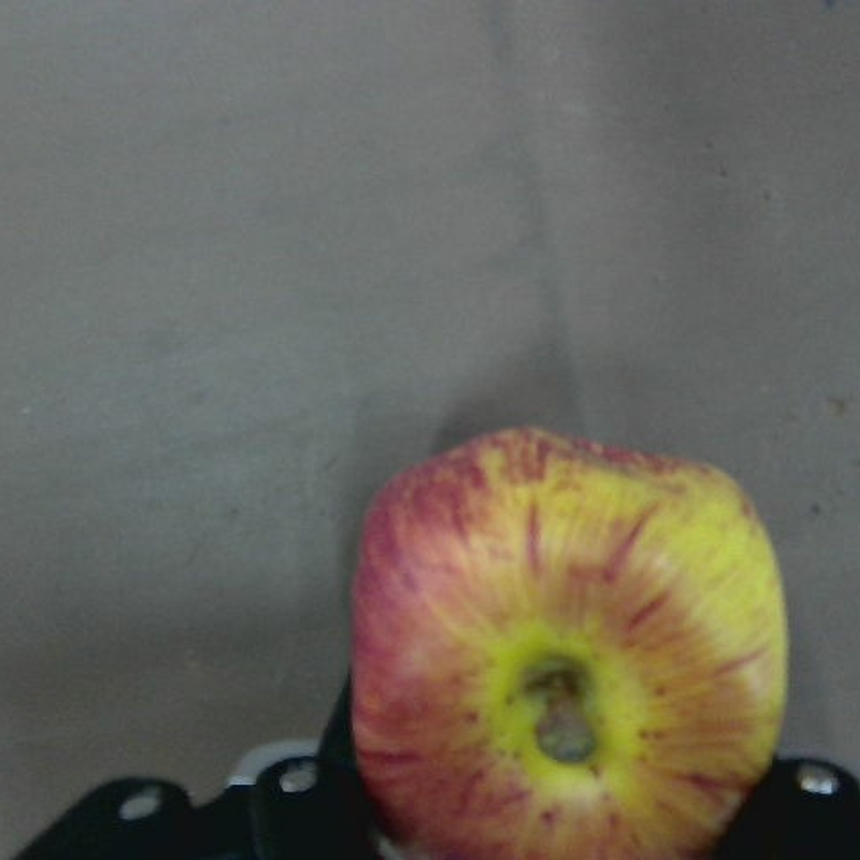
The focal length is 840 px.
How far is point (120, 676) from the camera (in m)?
0.177
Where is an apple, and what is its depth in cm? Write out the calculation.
Position in the image: (568, 608)
Edges: (353, 644), (785, 644)
Size in pixels = 785 - 353 = 432 px
Physical size: about 6.1 cm
Distance = focal length * physical size / size in pixels = 840 * 6.1 / 432 = 11.9 cm
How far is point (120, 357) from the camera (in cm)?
16.5
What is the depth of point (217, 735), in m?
0.180
